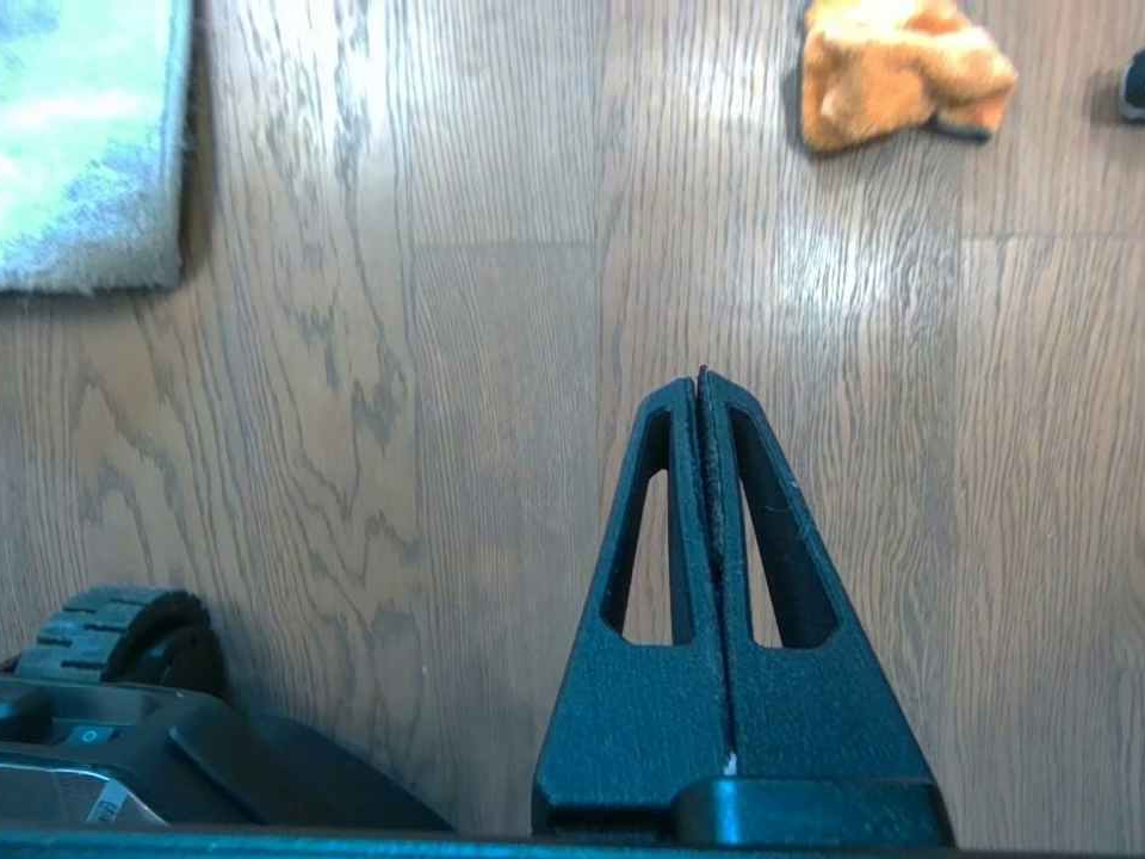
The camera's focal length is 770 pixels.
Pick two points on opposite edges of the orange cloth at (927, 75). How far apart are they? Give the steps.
Actual size ≈ 13.9 cm
Edges: (803, 75), (1016, 75)
Apparent size = 1016 − 803 = 213 px
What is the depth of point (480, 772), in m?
0.566
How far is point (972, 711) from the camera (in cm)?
56.0
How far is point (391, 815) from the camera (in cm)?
48.3
